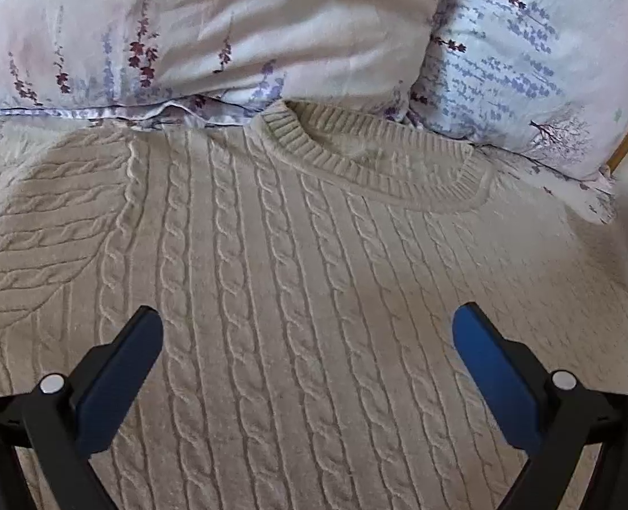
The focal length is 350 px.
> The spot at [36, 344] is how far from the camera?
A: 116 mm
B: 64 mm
A
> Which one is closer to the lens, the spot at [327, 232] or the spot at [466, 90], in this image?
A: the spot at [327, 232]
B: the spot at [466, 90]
A
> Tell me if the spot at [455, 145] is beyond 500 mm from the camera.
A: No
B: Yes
A
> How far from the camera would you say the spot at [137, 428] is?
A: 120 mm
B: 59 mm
A
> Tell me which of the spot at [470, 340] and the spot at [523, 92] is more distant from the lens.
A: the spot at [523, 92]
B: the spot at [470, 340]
A
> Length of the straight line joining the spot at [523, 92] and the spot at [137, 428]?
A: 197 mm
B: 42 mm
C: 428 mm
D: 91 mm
C
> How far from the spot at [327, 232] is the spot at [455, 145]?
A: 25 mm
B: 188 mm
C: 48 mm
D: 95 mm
B
